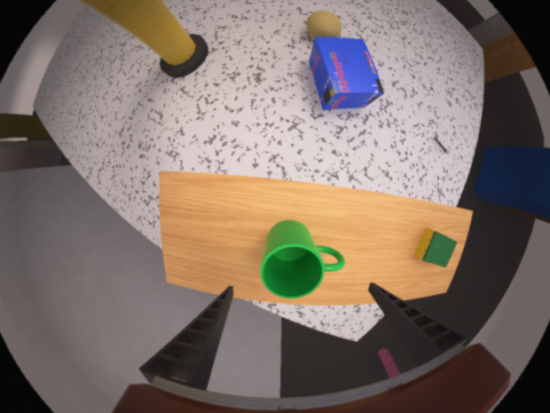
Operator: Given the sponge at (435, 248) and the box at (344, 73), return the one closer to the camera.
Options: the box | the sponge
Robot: the box
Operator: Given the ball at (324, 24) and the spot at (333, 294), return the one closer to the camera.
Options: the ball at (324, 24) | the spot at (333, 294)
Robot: the ball at (324, 24)
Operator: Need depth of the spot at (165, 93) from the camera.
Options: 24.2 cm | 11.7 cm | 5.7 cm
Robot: 24.2 cm
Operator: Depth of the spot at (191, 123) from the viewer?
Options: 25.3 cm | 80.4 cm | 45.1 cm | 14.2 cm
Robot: 25.3 cm
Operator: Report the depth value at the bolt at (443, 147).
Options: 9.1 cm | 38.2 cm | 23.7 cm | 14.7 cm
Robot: 23.7 cm
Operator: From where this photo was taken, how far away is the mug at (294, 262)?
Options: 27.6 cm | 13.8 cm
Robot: 27.6 cm
